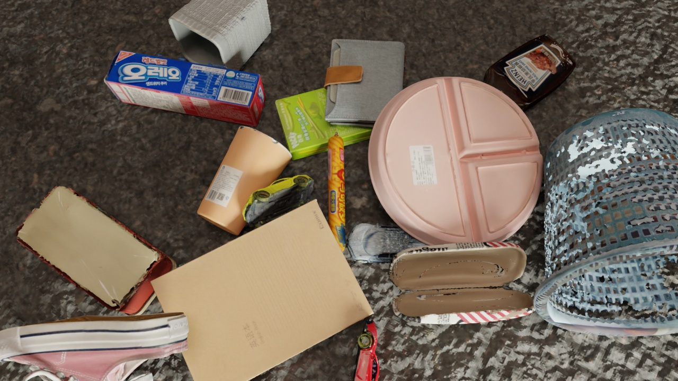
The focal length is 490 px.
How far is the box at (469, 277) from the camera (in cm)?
56.1
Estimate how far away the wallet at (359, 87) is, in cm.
65.3
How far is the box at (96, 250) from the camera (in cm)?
58.3
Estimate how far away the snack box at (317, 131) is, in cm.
67.1
